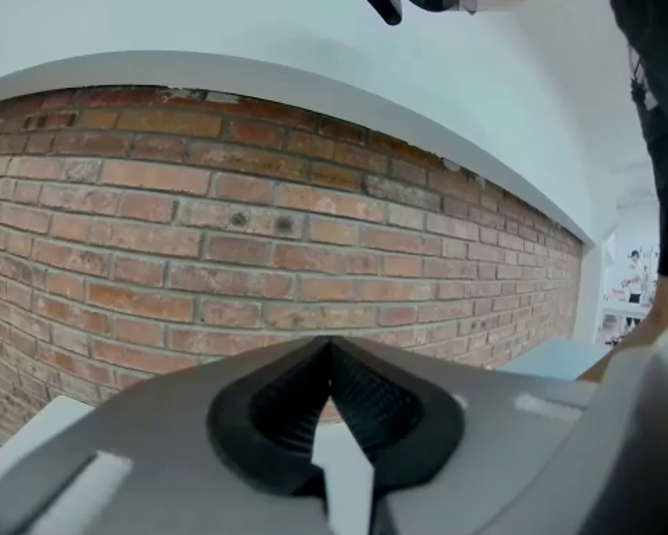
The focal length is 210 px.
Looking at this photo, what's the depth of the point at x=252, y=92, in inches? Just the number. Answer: 10.6
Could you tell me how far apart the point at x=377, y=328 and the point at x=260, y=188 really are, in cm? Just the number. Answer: 38.0
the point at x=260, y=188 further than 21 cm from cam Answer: Yes
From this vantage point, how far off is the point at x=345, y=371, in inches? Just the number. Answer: 3.8
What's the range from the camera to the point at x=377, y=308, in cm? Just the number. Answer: 46.1
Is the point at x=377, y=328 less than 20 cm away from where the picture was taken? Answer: No
